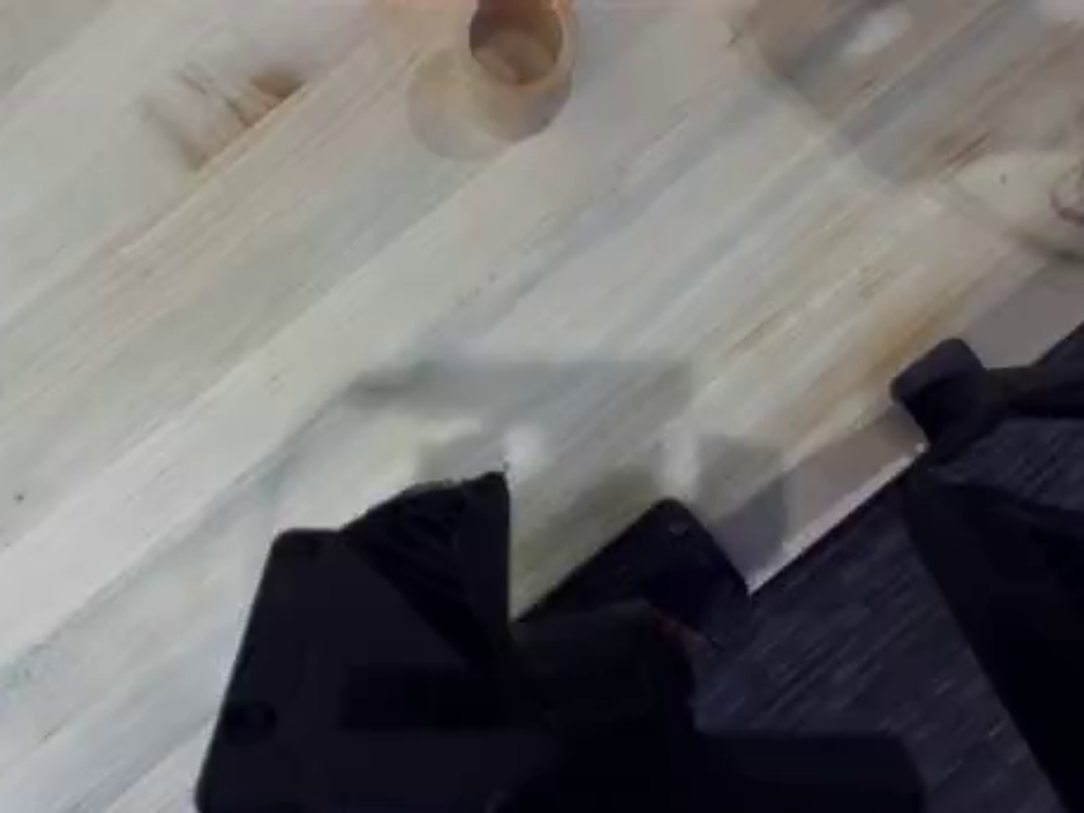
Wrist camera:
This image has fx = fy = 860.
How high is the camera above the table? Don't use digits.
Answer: eighteen inches
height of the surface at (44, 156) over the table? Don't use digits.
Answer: zero inches
